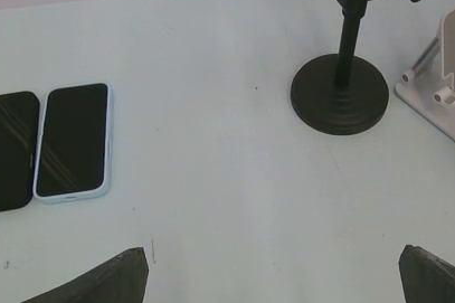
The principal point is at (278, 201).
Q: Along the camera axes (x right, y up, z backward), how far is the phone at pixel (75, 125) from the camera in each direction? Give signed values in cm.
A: -22.3, 8.3, -47.5
